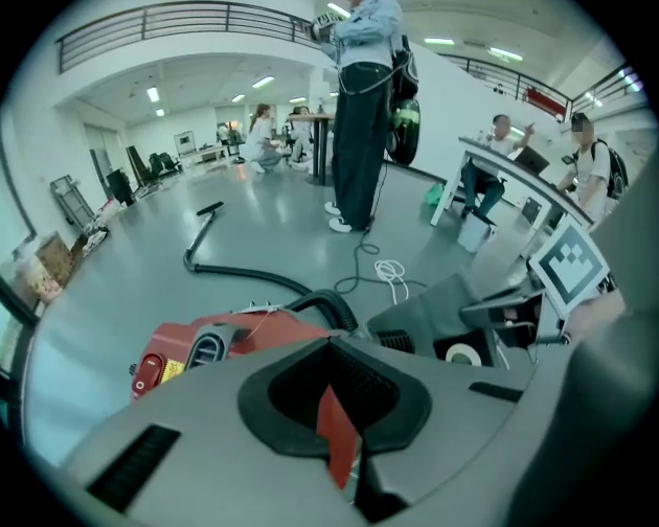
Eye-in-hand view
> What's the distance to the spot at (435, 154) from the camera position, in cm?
259.9 centimeters.
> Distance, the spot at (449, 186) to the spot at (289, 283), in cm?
Approximately 138.1 centimeters.
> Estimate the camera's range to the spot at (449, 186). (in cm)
The spot at (449, 186) sits about 101.8 centimeters away.
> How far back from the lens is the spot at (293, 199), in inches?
Close to 54.6 inches.
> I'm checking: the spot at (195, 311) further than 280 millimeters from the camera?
yep
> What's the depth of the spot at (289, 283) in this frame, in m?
The depth is 0.679 meters.
